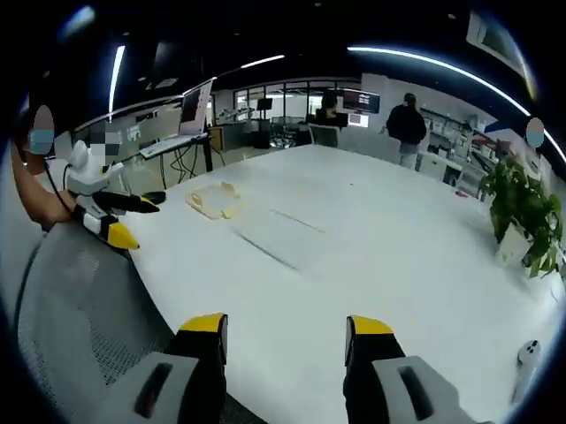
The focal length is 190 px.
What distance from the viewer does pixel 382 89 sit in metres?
2.903

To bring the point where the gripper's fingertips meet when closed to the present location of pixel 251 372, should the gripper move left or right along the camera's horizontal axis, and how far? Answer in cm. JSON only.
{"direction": "left", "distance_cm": 4.6}

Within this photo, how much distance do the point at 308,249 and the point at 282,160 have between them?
1.873 ft

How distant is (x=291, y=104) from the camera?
4150 mm

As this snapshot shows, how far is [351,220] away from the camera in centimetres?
38.0

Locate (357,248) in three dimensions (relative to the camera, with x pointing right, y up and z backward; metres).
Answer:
(0.127, -0.039, -0.306)

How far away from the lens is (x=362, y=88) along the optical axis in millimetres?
3138

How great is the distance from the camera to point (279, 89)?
4.050 meters

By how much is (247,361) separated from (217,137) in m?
4.949

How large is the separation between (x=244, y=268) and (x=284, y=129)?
14.944 ft

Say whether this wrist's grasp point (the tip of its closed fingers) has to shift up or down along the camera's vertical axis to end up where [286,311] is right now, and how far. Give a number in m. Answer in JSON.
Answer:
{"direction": "down", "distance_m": 0.050}

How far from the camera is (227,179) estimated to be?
0.586 m

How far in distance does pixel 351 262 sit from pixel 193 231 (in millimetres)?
305

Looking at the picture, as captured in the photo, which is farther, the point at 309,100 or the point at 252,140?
the point at 252,140

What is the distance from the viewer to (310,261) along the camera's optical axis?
11.27 inches

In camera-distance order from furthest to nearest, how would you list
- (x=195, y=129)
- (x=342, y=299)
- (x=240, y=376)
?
(x=195, y=129)
(x=342, y=299)
(x=240, y=376)

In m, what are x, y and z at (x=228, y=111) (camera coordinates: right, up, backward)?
(-1.577, 3.227, -4.360)

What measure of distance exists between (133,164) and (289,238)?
5.308 metres

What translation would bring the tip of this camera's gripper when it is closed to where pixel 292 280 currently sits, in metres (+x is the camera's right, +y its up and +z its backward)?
(-0.001, -0.021, -0.127)

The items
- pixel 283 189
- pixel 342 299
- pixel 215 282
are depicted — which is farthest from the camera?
pixel 283 189

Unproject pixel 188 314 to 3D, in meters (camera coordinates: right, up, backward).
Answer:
(-0.125, -0.115, -0.201)

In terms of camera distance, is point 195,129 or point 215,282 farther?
point 195,129

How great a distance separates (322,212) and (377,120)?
400.2cm

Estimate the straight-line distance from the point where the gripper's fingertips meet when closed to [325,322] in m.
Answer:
0.100

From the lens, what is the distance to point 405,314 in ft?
0.629

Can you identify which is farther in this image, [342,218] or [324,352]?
[342,218]

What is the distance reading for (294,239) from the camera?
32.9 centimetres
